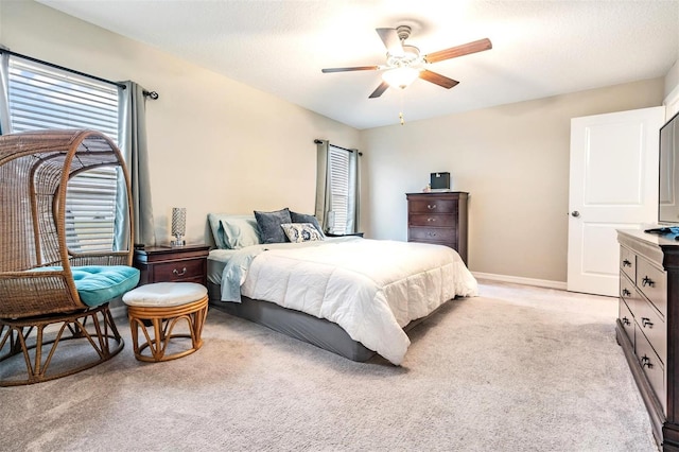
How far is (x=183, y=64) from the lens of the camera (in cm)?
343

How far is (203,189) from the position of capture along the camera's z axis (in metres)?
3.66

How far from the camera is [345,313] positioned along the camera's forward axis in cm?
212

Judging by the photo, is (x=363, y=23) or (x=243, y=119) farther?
(x=243, y=119)

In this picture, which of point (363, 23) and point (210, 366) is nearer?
point (210, 366)

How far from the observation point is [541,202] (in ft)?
14.5

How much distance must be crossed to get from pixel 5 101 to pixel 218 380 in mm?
2478

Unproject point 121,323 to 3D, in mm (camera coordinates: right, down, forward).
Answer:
(-1912, 851, 2855)

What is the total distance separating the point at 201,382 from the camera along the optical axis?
6.15 ft

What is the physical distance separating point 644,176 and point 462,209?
1.96 metres

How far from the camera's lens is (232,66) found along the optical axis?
11.6 ft

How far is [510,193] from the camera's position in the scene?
4.64 metres

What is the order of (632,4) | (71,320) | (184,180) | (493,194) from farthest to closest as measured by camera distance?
(493,194) → (184,180) → (632,4) → (71,320)

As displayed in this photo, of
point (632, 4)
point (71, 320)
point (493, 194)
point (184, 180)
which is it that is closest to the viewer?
point (71, 320)

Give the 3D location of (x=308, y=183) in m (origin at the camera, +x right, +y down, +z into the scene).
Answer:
(-0.48, -0.66, 5.02)

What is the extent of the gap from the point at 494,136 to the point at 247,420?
473cm

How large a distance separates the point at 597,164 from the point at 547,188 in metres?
0.63

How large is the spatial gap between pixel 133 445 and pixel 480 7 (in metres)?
3.38

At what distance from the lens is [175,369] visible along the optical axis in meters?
2.02

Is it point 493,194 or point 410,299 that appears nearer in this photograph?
point 410,299

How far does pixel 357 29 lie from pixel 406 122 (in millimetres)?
2981

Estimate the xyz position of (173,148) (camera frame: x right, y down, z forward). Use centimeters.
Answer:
(-172, -81, 337)

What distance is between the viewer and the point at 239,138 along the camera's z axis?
4020 mm
